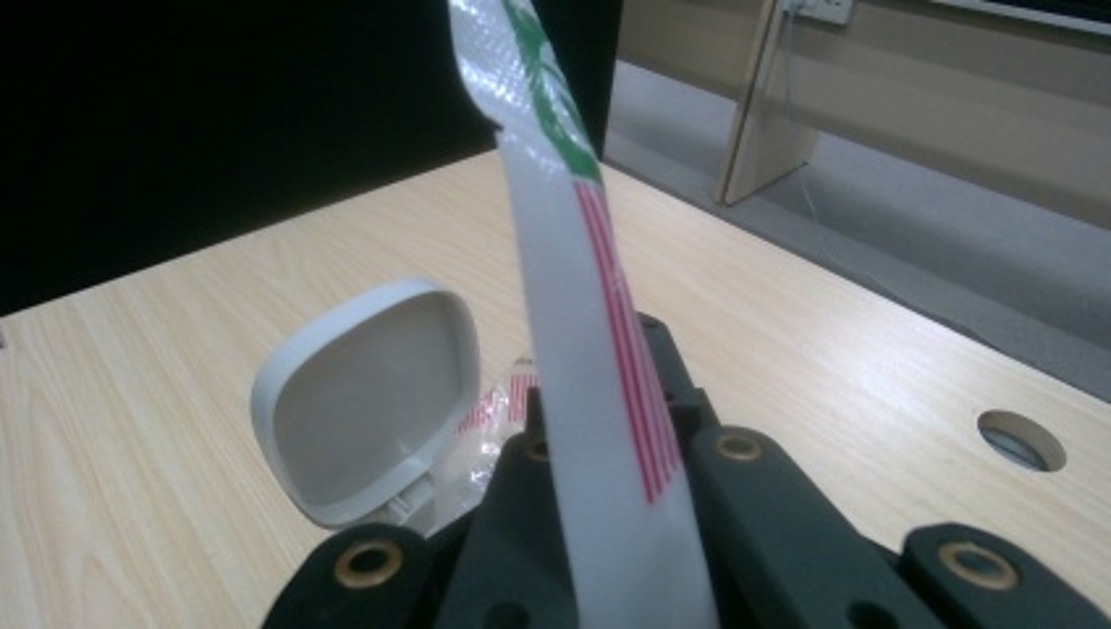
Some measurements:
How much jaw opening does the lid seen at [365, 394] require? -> about 74 millimetres
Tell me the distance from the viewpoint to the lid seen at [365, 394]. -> about 174 millimetres
